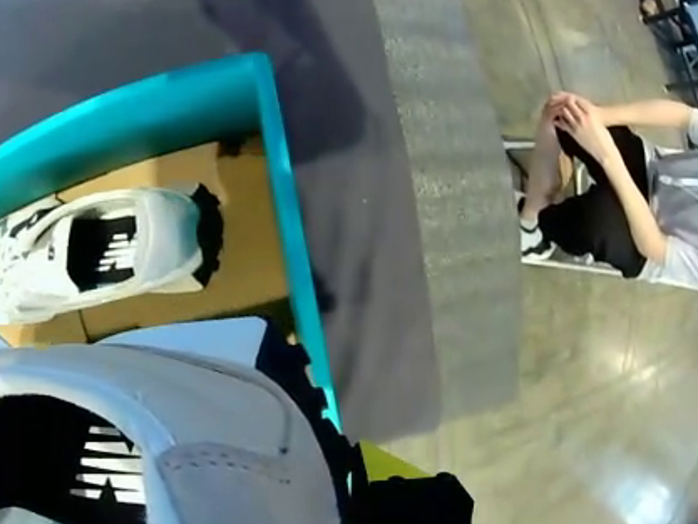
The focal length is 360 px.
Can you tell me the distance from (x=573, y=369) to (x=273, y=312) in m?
1.654

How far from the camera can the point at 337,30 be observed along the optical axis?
11.89 inches

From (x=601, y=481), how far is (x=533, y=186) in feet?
7.450

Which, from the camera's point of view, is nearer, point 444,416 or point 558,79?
point 444,416

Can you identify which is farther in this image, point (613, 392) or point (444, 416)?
point (613, 392)

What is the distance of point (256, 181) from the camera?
11.58 inches

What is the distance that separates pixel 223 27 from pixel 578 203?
75.7cm

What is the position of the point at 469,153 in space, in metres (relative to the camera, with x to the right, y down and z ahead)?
(0.125, -0.115, 0.342)

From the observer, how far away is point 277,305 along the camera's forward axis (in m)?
0.306

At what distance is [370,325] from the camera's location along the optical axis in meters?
0.332

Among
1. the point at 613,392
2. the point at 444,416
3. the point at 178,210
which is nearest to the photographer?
the point at 178,210

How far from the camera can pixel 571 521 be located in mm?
1649

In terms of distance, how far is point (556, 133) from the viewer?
733mm

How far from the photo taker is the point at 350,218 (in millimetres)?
320

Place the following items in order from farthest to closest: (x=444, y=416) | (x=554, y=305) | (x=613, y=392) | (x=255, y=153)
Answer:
(x=613, y=392)
(x=554, y=305)
(x=444, y=416)
(x=255, y=153)

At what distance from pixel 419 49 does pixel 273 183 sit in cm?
26.7

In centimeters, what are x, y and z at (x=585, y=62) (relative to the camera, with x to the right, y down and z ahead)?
(119.3, -105.1, 128.4)

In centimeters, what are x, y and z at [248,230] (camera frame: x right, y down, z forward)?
(-8.6, -2.9, 29.6)

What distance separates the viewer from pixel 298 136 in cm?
30.4

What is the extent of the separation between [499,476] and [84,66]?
1962mm

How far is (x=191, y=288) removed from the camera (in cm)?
28.0

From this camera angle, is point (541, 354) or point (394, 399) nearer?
point (394, 399)

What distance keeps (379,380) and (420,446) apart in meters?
1.147
